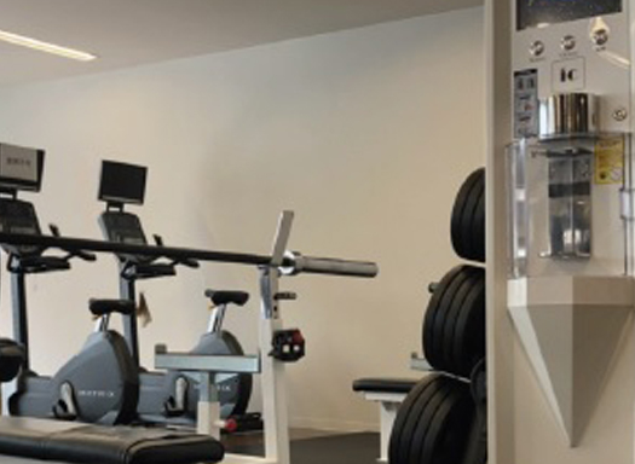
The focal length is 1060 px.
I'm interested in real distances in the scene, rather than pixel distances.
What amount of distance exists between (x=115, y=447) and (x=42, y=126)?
7.47 metres

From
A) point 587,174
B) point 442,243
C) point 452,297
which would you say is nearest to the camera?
point 587,174

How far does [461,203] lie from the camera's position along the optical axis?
132 inches

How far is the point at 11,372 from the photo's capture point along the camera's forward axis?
5.22 m

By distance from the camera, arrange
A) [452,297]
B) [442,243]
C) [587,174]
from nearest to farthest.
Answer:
[587,174] < [452,297] < [442,243]

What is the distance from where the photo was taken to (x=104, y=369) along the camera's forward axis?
6.11 metres

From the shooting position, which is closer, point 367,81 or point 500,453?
point 500,453

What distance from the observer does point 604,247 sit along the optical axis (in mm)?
2461

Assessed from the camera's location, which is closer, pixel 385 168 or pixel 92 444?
pixel 92 444

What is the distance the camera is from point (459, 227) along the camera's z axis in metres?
3.36

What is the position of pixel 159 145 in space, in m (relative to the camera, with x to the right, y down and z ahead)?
(-1.33, -0.72, 8.83)

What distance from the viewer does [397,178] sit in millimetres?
7491

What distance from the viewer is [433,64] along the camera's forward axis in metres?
7.38

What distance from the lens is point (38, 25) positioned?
24.9 feet

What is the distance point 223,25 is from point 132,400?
2.99 metres

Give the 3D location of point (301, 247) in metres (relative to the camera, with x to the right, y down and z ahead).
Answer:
(-0.12, 0.12, 8.13)

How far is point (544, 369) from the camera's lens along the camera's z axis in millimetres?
2463

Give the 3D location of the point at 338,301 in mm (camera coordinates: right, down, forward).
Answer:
(148, 507, 7716)

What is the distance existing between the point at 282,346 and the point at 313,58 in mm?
4771

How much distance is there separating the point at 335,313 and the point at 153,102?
255 centimetres

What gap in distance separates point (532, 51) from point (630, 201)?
46 centimetres

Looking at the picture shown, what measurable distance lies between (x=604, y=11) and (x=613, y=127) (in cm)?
28
